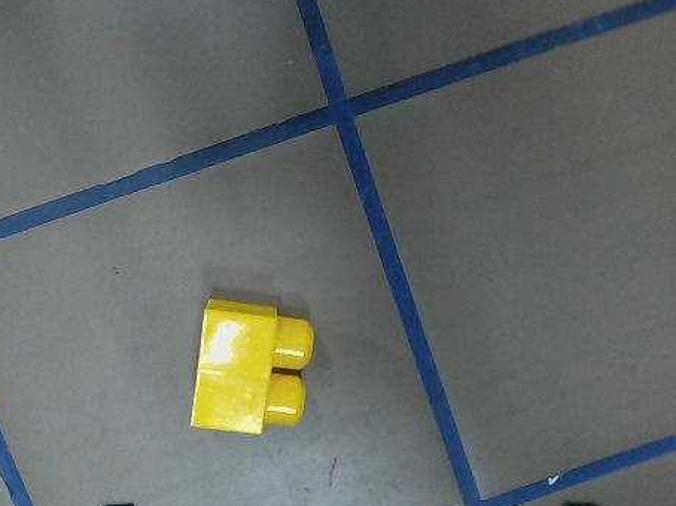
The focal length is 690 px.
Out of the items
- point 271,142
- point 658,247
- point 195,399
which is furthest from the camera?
point 658,247

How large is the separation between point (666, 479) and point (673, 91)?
0.217 m

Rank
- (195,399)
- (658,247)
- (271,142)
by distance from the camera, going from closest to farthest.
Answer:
(195,399) < (271,142) < (658,247)

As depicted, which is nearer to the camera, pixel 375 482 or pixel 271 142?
pixel 271 142

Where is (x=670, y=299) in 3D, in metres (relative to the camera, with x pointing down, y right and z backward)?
(0.026, 0.183, -0.391)

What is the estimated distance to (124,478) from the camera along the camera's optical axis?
37.7cm

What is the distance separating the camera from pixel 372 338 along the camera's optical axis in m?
0.380

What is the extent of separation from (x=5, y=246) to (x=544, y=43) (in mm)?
304

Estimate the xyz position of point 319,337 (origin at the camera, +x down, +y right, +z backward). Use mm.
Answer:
(46, -10, -377)

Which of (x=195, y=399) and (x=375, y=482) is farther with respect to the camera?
(x=375, y=482)

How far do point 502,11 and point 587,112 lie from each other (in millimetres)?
70

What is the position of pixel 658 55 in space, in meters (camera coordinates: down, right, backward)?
(-0.104, 0.169, -0.376)

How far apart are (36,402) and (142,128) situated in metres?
0.160

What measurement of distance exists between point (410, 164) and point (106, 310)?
0.181 meters

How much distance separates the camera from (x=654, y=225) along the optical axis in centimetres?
38.6

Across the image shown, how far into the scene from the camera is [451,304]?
1.252ft

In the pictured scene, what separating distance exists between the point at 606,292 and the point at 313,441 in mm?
181

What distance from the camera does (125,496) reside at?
37.8 cm

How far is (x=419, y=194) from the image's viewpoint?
0.373 metres

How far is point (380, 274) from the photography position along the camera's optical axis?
0.376 m

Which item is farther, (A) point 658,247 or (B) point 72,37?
(A) point 658,247

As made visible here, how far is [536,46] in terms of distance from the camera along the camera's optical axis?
14.57 inches

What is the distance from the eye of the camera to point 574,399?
1.290ft
